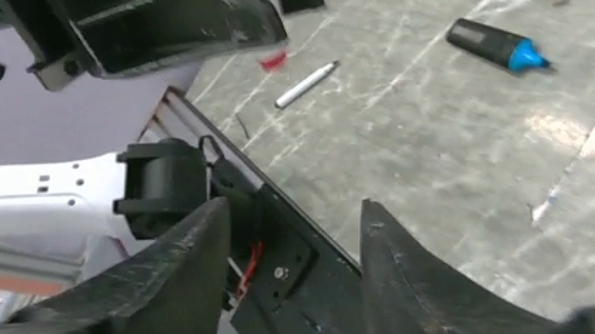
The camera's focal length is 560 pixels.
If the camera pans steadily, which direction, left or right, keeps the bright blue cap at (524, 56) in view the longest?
right

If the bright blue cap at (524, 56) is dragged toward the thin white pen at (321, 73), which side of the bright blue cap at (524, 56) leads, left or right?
left

